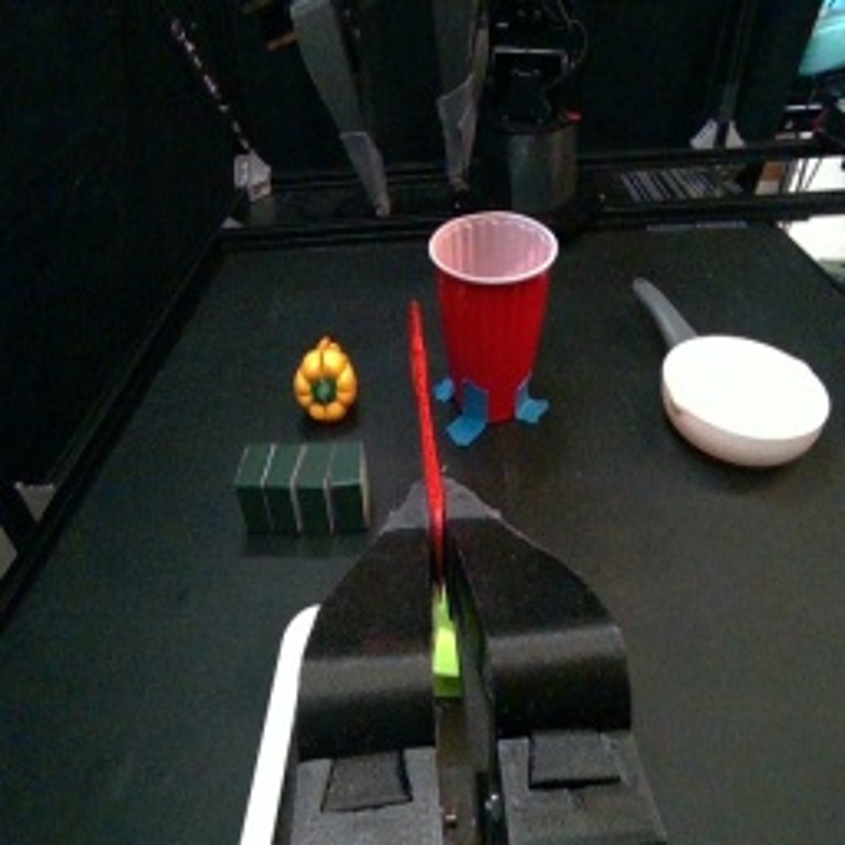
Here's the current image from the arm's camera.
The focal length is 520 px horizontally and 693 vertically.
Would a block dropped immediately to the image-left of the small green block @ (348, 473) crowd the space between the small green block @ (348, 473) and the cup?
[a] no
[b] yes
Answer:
a
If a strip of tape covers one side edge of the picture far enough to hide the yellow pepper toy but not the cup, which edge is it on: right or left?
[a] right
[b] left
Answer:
b
